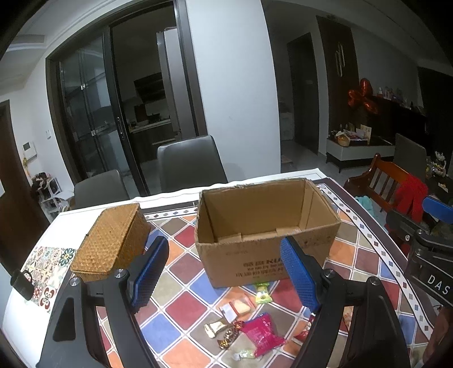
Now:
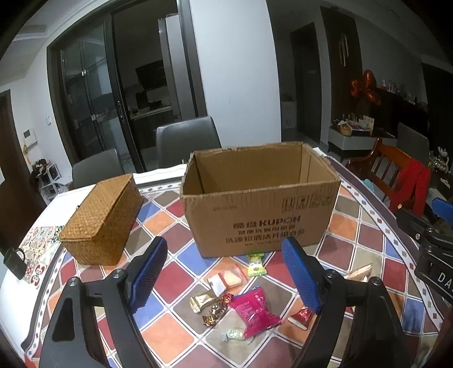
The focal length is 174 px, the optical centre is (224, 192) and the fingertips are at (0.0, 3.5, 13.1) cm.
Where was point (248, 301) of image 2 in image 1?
[257, 326]
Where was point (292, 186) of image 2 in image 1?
[295, 232]
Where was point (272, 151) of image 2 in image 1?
[277, 188]
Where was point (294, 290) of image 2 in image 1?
[296, 314]
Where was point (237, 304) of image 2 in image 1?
[248, 329]
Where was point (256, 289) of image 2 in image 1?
[263, 316]
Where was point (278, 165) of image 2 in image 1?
[282, 200]
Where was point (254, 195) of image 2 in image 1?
[263, 242]
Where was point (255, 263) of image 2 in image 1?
[261, 292]
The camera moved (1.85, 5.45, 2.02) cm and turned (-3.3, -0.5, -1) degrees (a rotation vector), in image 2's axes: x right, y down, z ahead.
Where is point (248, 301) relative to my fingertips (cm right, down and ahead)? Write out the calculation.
In image 1: (257, 326)
Lens distortion: too large to triangulate
Estimated depth: about 21.5 cm
Right of the camera: about 3.5 cm
Down from the camera: about 15.7 cm
From the fingertips = (right, down, depth) - fingertips = (3.5, 15.7, 21.5) - (0.0, 3.5, 13.1) = (3.5, 12.2, 8.4) cm
Would closing now pinch that exact spot? no
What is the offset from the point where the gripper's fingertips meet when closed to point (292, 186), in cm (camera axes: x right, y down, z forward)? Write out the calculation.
In image 1: (295, 232)
Lens distortion: too large to triangulate
Estimated depth: about 21.0 cm
Right of the camera: about 8.6 cm
Down from the camera: about -0.8 cm
From the fingertips = (right, down, depth) - fingertips = (8.6, -0.8, 21.0) - (0.0, 3.5, 13.1) = (8.6, -4.3, 7.9) cm
Would closing now pinch that exact spot? no
